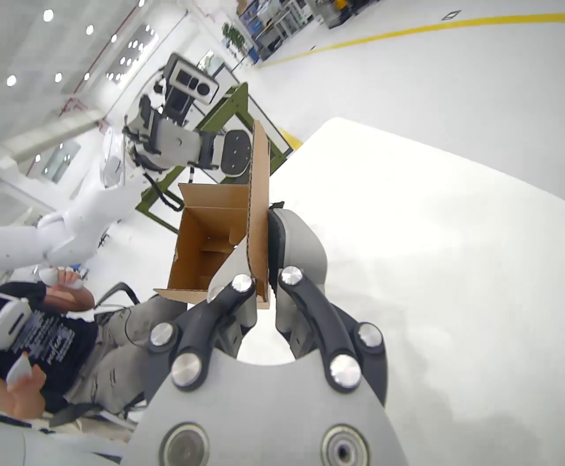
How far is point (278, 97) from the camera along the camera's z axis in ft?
8.543

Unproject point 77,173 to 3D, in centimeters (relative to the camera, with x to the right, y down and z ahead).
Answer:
(-466.5, -106.8, 472.2)

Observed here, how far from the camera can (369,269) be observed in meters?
0.273

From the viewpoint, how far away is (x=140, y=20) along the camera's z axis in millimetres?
4371

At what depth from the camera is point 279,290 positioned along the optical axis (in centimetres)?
8.4

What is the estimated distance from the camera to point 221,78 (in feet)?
4.011

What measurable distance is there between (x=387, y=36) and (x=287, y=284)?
245.5cm

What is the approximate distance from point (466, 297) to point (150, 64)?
21.950ft

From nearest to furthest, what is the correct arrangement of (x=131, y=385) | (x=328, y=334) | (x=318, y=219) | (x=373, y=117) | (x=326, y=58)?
(x=328, y=334) < (x=318, y=219) < (x=131, y=385) < (x=373, y=117) < (x=326, y=58)

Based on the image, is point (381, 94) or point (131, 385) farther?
point (381, 94)

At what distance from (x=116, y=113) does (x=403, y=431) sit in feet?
23.076

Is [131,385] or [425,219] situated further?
[131,385]

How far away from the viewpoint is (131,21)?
4.315m

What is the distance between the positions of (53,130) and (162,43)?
3.108 m

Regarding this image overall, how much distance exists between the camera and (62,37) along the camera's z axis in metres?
3.449

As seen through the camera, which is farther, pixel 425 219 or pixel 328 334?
pixel 425 219

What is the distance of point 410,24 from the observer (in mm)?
1541

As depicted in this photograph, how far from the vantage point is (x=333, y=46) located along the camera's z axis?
230.3 centimetres

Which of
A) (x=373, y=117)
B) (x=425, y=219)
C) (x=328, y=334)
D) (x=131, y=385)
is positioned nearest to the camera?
(x=328, y=334)

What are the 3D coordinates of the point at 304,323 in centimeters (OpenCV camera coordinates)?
(1.0, 3.7, 7.4)

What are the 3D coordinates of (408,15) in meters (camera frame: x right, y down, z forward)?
(1.137, -1.744, 1.633)

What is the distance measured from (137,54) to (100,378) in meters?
6.545

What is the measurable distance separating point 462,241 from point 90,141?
6847 mm
